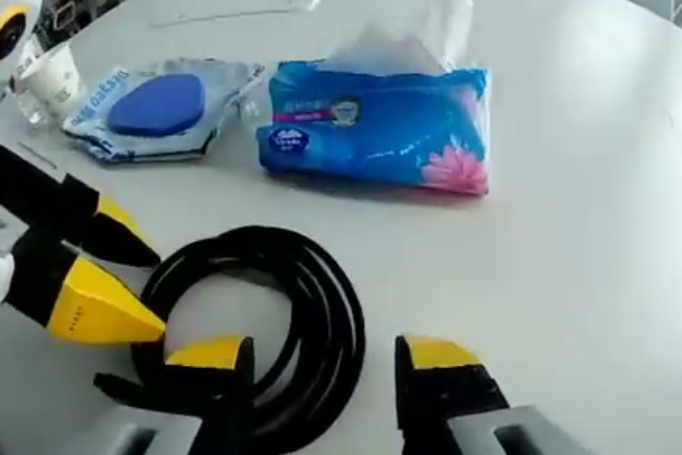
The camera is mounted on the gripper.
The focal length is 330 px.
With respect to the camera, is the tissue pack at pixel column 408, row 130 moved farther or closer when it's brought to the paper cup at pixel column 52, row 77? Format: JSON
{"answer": "farther"}

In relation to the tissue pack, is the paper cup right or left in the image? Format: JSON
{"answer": "left"}

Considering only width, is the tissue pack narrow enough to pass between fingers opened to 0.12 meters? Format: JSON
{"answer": true}

